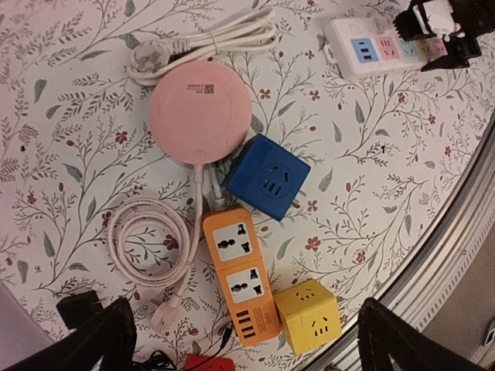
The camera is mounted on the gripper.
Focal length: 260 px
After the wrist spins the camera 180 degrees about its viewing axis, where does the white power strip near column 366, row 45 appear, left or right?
left
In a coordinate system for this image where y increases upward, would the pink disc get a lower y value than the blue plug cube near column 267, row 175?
no
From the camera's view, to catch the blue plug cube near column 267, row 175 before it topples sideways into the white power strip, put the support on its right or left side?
right
